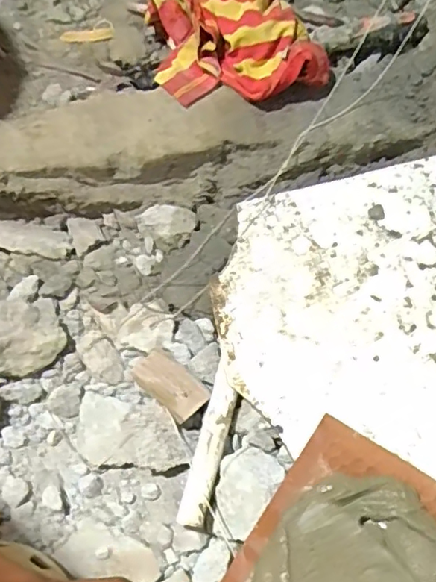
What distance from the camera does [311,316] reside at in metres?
0.492

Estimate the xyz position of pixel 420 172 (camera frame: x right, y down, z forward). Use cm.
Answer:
(19.4, -11.2, 54.1)

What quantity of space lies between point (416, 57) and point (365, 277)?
23.8 centimetres

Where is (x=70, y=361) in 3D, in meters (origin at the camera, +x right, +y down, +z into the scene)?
(-0.138, 0.067, 0.535)

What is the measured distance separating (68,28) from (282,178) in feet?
0.960

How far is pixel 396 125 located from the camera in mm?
546

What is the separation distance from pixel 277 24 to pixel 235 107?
83 mm

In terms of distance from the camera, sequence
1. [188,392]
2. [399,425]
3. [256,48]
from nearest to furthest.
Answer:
[399,425] < [188,392] < [256,48]

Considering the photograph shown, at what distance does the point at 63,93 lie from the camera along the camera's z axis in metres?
0.579

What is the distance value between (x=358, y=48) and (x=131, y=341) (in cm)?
36.7

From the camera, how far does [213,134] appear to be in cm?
54.1

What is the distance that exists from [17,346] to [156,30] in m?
0.363

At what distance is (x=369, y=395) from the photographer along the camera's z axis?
457mm

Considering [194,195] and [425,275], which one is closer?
[425,275]

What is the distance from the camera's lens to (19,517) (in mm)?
486

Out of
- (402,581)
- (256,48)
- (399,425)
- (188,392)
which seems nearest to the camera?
(402,581)

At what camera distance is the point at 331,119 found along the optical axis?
54.2 cm

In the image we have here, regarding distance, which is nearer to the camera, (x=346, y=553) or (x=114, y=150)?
(x=346, y=553)

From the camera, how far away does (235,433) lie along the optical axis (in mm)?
488

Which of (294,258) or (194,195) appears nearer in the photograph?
(294,258)

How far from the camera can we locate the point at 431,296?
0.488m

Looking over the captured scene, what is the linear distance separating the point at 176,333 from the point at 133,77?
0.275 m

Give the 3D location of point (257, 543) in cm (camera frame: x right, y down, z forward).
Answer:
(2.9, 18.5, 40.8)
